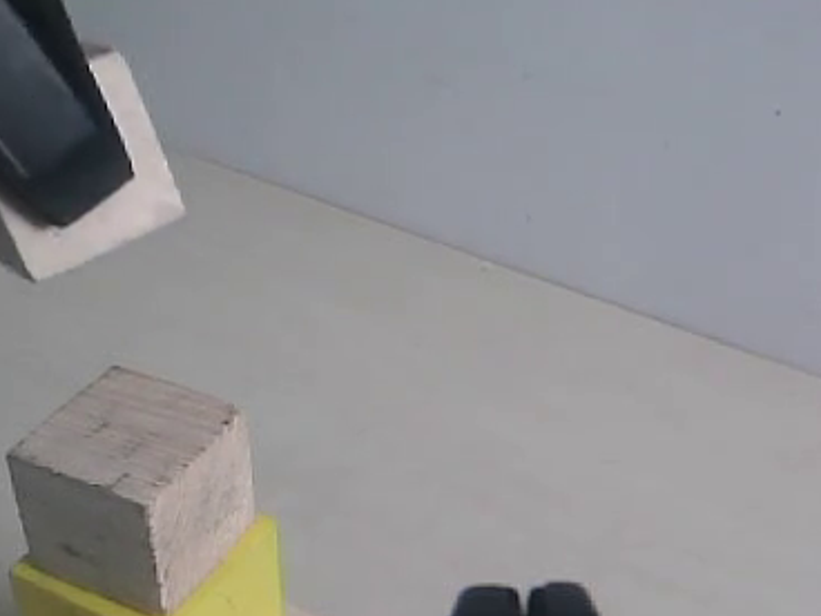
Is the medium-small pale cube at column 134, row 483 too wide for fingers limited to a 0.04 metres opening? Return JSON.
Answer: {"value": true}
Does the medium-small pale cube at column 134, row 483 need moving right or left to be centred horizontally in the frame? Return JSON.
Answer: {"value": "right"}
